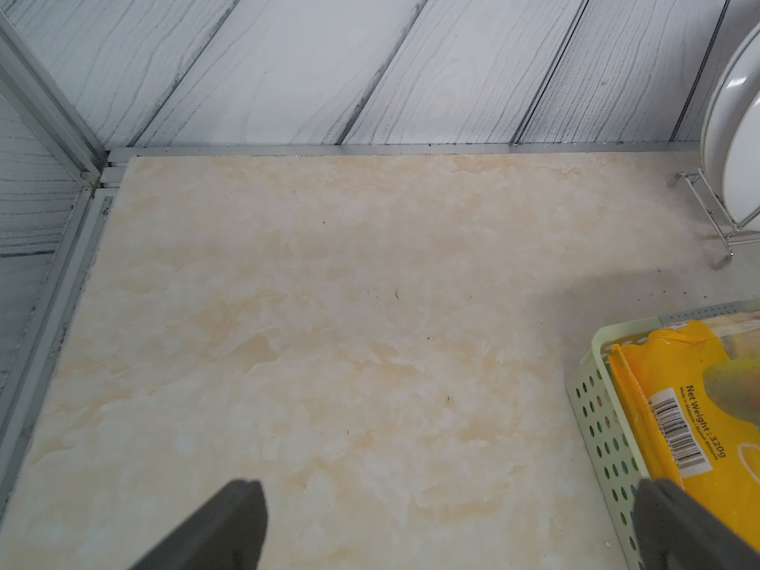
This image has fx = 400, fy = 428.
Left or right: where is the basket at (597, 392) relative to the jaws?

right

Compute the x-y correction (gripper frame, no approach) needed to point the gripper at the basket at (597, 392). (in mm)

122mm right / 133mm down

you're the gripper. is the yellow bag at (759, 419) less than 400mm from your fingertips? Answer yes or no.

yes

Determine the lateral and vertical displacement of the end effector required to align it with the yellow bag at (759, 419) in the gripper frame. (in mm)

201mm right / 106mm down

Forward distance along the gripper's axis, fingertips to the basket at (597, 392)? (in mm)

170mm

